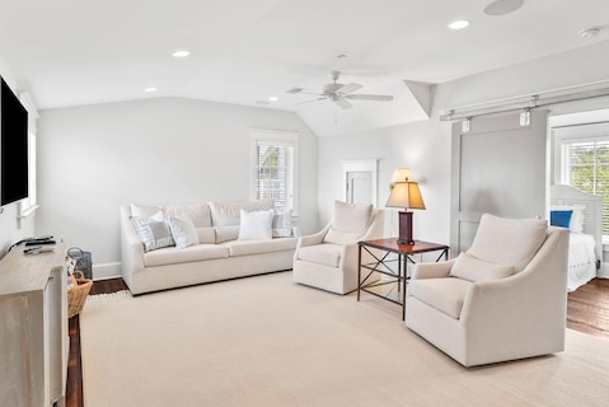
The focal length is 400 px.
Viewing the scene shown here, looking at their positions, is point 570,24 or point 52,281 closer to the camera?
point 52,281

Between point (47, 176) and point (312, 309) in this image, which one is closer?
point (312, 309)

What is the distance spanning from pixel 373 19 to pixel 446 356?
2.59 metres

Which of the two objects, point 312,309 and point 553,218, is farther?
point 553,218

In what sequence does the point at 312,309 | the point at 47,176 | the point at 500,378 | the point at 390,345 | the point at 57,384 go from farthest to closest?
the point at 47,176 → the point at 312,309 → the point at 390,345 → the point at 500,378 → the point at 57,384

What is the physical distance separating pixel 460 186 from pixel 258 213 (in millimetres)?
2740

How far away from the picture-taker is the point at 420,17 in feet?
9.57

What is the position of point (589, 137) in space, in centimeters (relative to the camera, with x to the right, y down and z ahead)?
(430, -99, 587)

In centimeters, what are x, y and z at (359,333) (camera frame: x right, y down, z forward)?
(47, 111, 344)

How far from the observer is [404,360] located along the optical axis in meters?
2.94

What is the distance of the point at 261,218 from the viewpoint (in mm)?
5668

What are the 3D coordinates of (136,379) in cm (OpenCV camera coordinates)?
(-111, 116, 271)

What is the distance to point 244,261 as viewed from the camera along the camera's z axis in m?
5.28

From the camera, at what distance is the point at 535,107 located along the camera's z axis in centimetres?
378

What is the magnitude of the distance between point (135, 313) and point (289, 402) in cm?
224

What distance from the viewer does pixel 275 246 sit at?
5.53m

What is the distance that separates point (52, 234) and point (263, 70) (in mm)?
3422

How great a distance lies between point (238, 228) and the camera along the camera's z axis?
5.76m

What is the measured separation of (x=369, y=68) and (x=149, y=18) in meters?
2.45

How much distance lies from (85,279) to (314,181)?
3936mm

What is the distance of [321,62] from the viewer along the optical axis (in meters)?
4.01

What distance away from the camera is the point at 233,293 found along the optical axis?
15.2 ft

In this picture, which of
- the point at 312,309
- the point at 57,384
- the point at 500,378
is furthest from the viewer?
the point at 312,309
